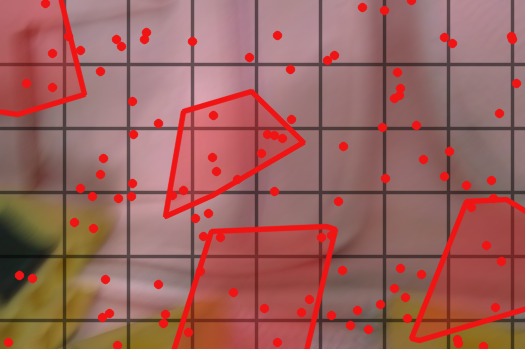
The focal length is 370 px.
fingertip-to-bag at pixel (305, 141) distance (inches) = 2
